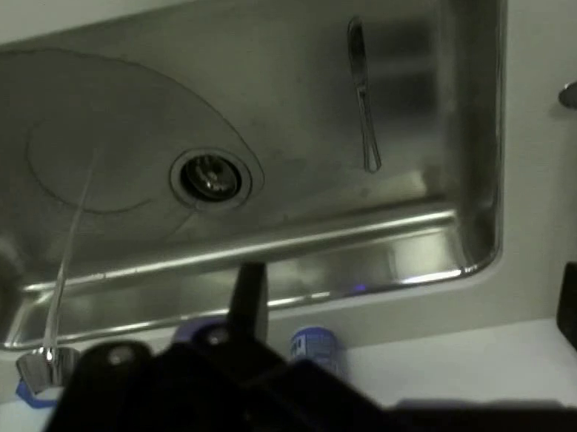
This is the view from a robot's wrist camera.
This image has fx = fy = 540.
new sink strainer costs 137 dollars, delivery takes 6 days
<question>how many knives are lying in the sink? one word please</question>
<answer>one</answer>
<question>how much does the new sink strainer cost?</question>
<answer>the new sink strainer costs 137 dollars.</answer>
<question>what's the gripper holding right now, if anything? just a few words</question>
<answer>nothing that i can see</answer>
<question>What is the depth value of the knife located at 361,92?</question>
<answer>The camera is separated from the knife located at 361,92 by 0.662 meters.</answer>
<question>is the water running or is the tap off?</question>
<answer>the water is running into the sink.</answer>
